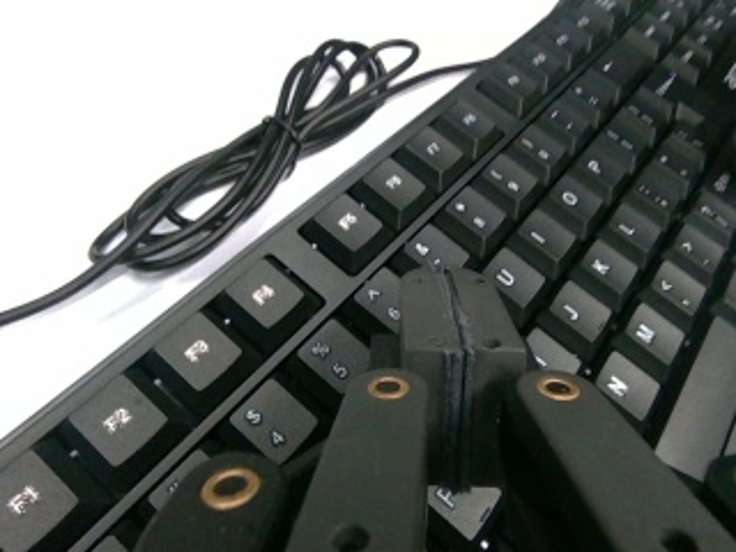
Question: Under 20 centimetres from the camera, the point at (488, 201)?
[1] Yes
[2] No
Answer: [1] Yes

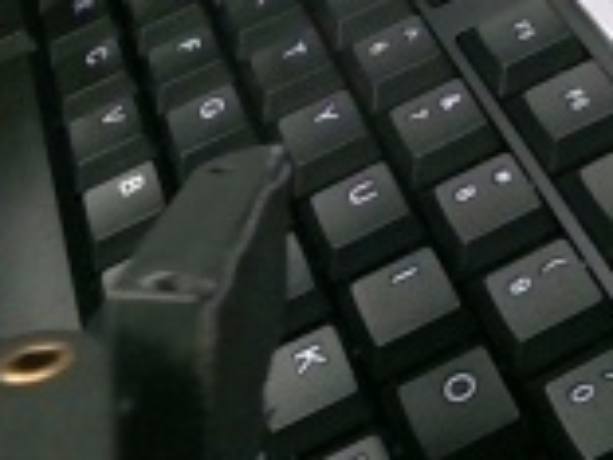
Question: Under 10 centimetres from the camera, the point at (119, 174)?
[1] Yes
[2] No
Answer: [2] No

